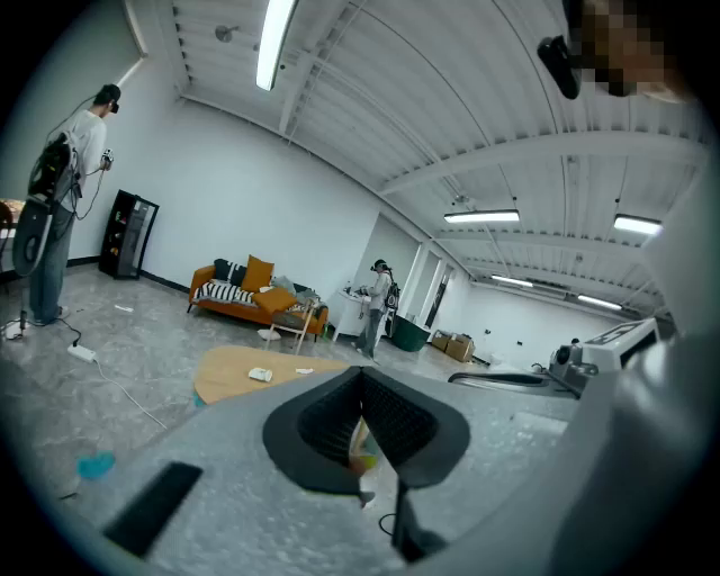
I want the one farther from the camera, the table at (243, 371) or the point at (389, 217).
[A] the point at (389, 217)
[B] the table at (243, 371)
A
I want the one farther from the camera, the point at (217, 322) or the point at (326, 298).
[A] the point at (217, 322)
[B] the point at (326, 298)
B
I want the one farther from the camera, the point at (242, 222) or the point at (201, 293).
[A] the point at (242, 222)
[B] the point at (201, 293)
A
